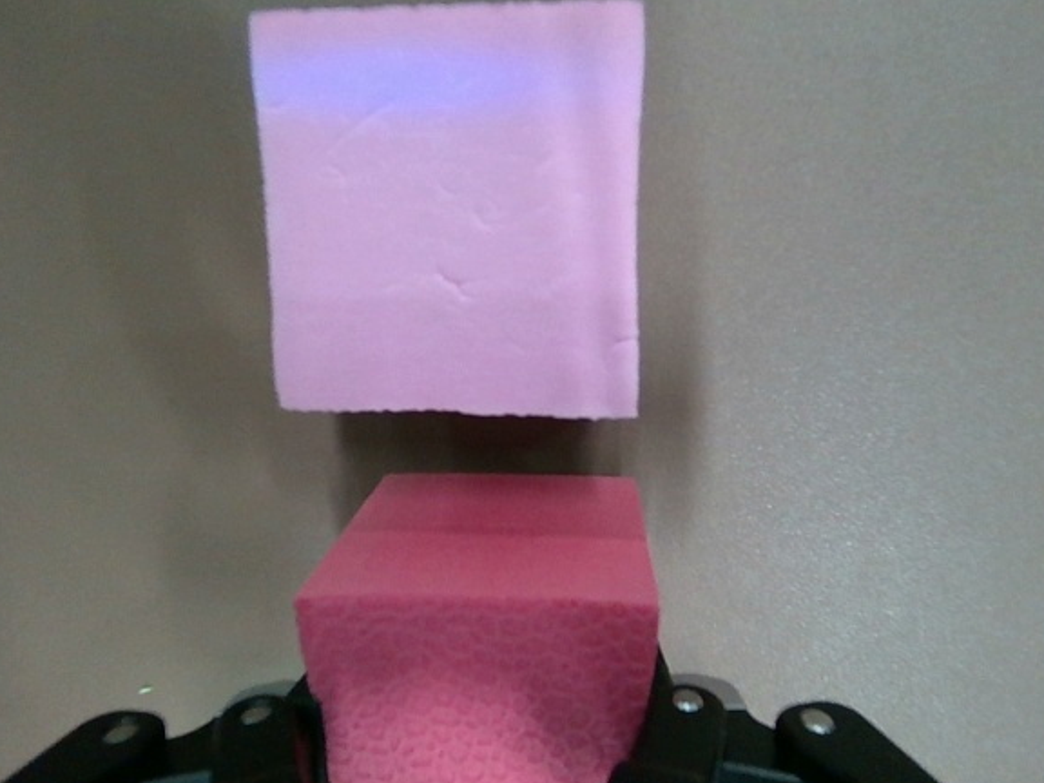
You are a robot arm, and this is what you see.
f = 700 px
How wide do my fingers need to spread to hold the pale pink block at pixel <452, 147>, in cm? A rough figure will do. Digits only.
6
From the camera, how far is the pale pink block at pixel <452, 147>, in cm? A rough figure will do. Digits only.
11
